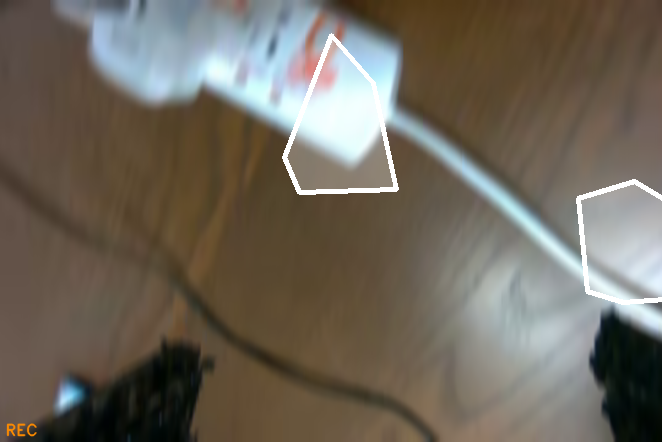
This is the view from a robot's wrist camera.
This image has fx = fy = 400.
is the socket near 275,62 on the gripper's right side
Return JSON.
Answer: {"answer": false}
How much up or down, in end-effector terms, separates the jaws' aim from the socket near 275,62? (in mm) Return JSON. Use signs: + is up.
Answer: {"up_mm": 60}
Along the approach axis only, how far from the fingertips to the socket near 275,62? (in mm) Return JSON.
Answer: {"answer_mm": 153}
